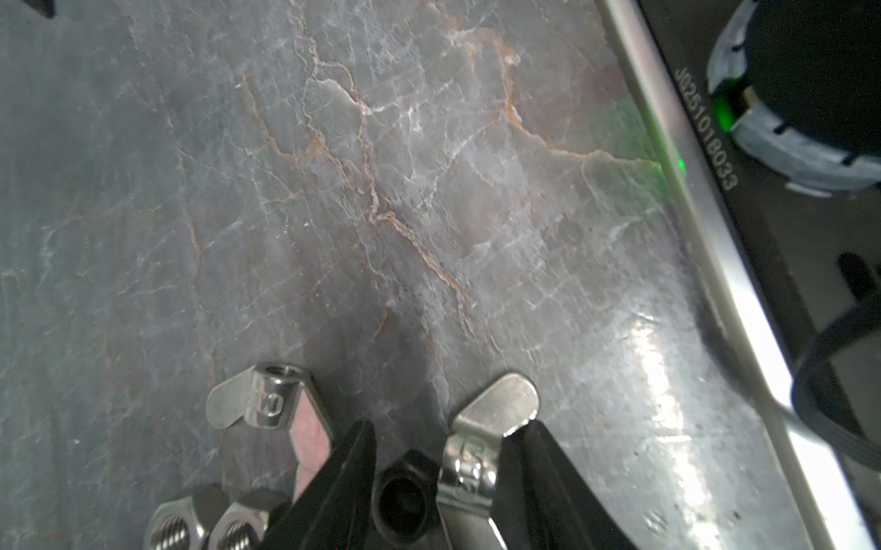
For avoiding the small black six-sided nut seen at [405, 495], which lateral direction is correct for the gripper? right
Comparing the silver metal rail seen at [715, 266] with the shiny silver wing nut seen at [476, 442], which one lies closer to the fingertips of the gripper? shiny silver wing nut
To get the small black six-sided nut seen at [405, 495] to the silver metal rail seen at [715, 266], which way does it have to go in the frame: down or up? up
